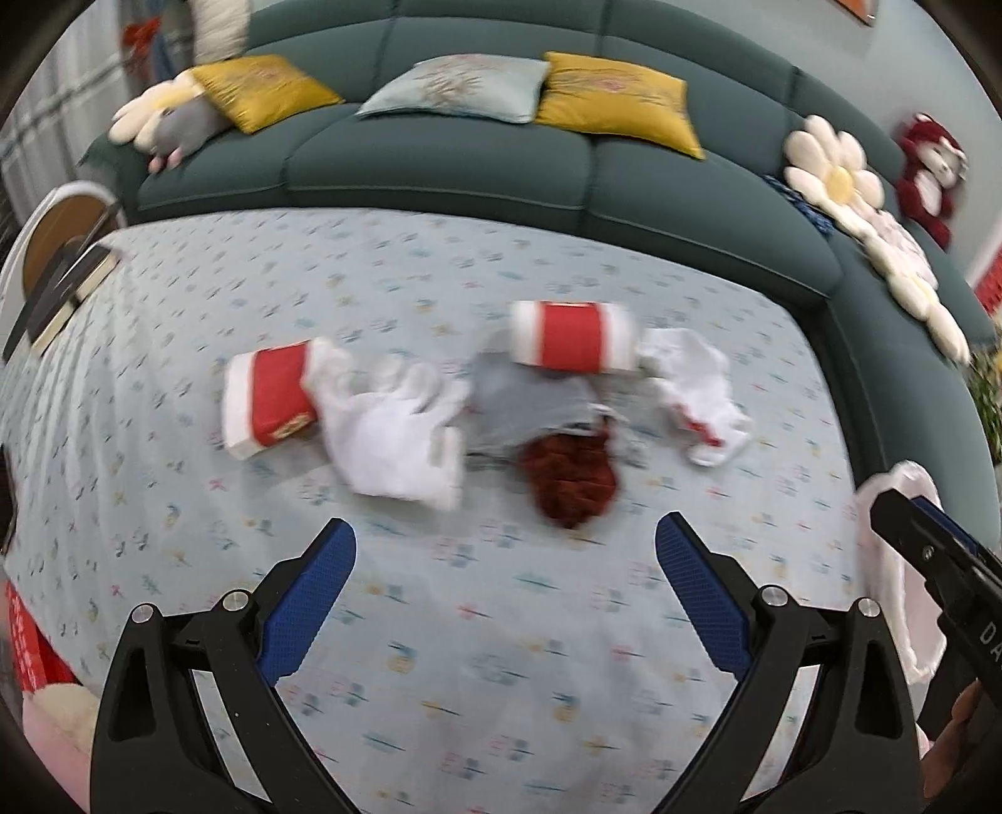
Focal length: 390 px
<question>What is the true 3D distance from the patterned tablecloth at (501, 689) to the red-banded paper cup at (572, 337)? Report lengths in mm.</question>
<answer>230 mm</answer>
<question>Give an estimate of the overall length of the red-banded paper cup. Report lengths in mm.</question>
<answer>92 mm</answer>
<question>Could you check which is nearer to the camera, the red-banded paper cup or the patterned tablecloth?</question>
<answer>The patterned tablecloth</answer>
